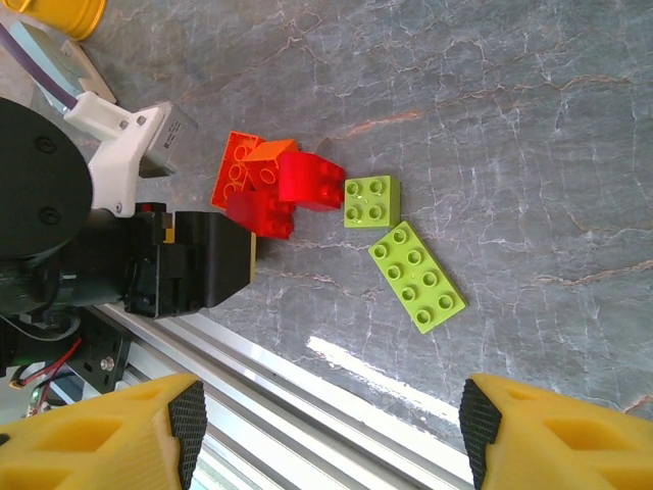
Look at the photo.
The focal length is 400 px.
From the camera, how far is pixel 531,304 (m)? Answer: That's 0.218 metres.
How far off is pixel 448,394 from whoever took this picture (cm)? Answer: Looks like 23.6 centimetres.
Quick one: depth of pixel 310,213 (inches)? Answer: Looks like 11.7 inches.
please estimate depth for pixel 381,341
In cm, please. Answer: The depth is 26.0 centimetres.
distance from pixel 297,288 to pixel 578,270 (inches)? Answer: Looks like 7.1 inches.
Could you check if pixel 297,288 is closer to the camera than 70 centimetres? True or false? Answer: true
